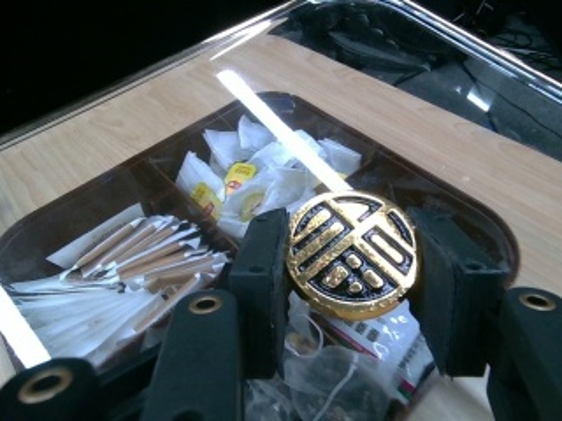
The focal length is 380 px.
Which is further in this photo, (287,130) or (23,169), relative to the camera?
(23,169)

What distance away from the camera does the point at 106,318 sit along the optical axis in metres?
0.225

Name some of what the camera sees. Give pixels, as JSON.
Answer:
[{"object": "round gold-and-black knob", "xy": [352, 255]}]

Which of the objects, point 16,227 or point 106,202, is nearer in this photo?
point 16,227

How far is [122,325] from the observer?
8.73 inches

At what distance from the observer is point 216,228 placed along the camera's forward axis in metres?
0.260

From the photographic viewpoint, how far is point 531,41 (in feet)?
5.364

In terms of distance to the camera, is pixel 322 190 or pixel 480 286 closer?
pixel 480 286

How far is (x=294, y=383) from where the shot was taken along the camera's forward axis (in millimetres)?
189

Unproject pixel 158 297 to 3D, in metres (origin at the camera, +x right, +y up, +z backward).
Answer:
(-0.071, -0.051, -0.230)

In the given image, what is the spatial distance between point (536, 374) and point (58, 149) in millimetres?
465

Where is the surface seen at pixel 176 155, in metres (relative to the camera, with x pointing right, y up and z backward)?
(-0.083, 0.044, -0.315)

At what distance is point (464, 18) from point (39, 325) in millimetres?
1817

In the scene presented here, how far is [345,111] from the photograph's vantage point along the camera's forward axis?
410mm

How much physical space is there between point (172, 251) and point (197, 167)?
0.073 metres

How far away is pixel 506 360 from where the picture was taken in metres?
0.062

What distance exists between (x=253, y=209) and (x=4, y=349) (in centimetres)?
19.8

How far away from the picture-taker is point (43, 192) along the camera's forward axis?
1.251 feet
